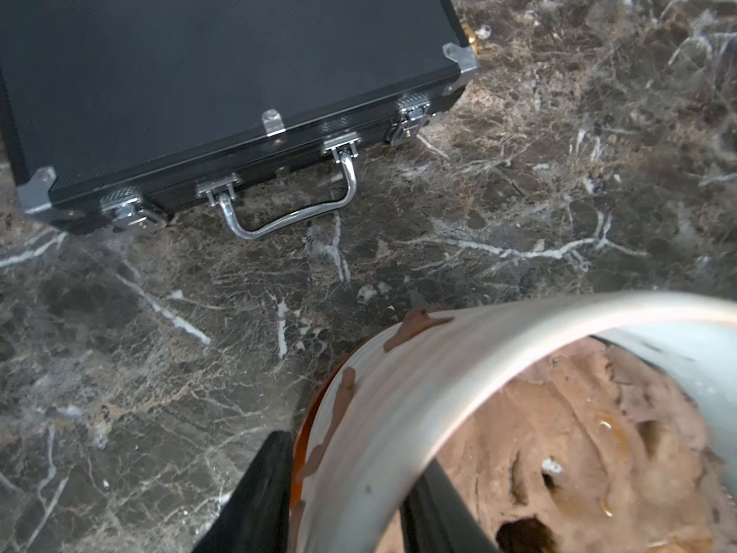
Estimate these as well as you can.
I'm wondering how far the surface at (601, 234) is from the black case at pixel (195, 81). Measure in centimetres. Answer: Approx. 34 cm
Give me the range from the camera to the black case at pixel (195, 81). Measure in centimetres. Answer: Approx. 18 cm
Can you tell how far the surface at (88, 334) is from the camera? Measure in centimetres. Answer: Approx. 21 cm
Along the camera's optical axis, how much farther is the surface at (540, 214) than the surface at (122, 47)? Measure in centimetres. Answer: Approx. 10 cm
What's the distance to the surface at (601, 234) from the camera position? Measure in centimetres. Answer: Approx. 29 cm
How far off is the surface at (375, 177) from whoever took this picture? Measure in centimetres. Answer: Approx. 26 cm
